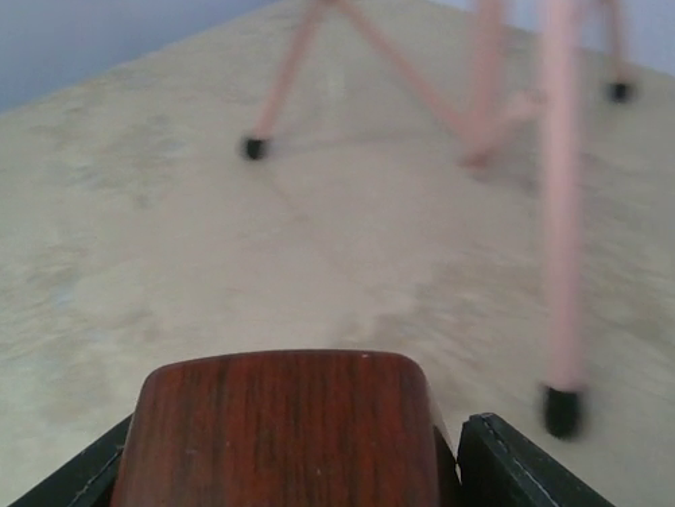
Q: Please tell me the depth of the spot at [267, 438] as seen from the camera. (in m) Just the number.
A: 0.063
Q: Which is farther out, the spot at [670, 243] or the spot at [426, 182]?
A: spot at [426, 182]
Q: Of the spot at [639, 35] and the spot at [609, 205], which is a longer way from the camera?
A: spot at [639, 35]
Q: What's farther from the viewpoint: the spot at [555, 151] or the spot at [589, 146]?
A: spot at [589, 146]
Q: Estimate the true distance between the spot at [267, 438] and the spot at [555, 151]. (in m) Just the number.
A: 0.196
